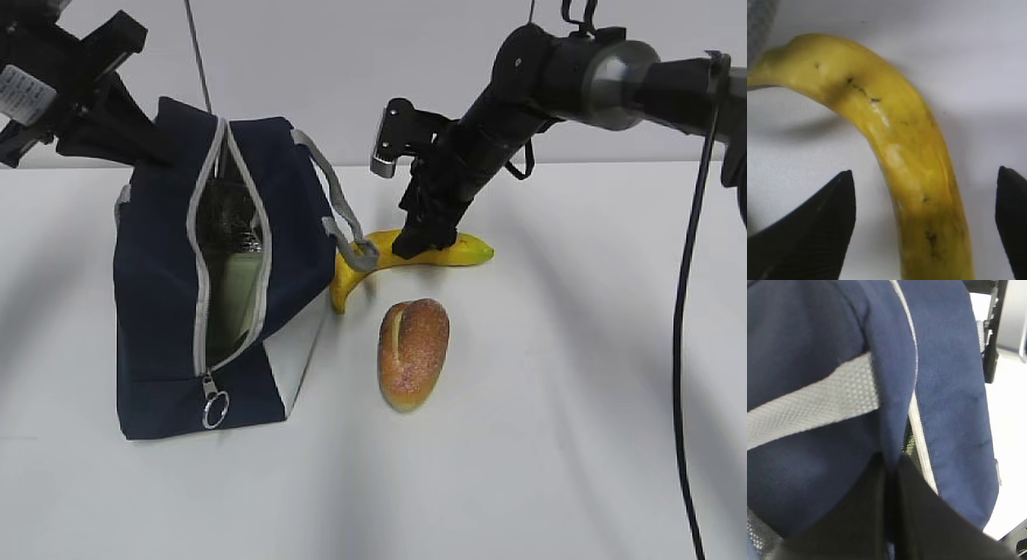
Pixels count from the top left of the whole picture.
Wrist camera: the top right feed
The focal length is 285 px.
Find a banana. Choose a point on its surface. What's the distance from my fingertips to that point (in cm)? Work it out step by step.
Where the fingertips would meet: pixel (926, 189), depth ≈ 12.1 cm
Banana: pixel (917, 175), depth ≈ 12.8 cm
Ahead = object depth - fingertip depth = 12.8 - 12.1 = 0.7 cm
Right of the fingertips ≈ -0.4 cm
Down from the fingertips ≈ -0.5 cm
Straight-line distance = √(ahead² + right² + down²) = √(0.7² + (-0.4)² + (-0.5)²) = 0.9 cm
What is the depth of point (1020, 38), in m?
0.192
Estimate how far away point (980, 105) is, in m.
0.182
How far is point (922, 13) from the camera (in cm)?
18.1
